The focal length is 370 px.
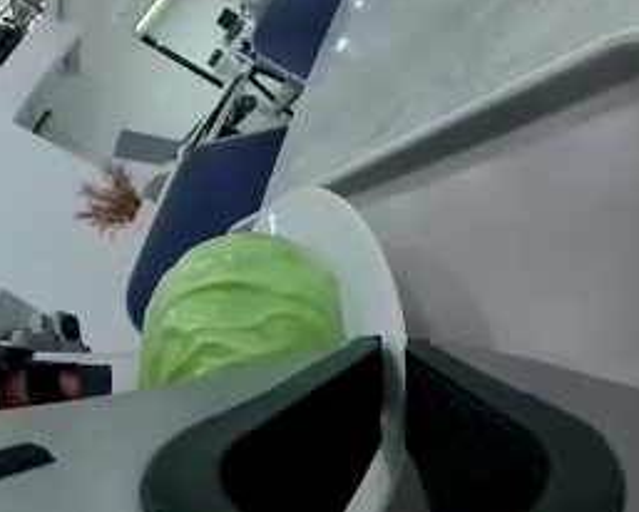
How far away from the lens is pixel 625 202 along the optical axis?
0.102 metres

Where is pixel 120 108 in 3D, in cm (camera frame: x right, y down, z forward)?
(-299.6, -201.2, 505.2)

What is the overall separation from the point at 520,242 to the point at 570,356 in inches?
1.92

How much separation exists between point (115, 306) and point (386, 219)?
2.896 meters

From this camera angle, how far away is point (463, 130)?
16.5 cm

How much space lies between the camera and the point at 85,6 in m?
3.617

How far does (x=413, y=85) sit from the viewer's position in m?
0.255

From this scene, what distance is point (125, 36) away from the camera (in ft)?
16.908

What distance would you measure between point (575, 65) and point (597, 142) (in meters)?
0.032

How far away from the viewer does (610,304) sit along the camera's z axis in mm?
102

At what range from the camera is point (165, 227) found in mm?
535

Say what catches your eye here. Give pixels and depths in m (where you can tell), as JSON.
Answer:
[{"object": "plate", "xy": [351, 252]}, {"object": "cabbage", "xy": [242, 306]}, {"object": "tray", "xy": [590, 212], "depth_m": 0.113}]

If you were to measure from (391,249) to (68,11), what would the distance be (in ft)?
17.653

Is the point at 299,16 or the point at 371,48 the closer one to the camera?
the point at 371,48

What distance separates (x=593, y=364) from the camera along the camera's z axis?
10.3 centimetres

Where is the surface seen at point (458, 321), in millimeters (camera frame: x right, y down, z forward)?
(57, 29, 153)

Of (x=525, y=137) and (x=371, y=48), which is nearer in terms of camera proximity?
(x=525, y=137)
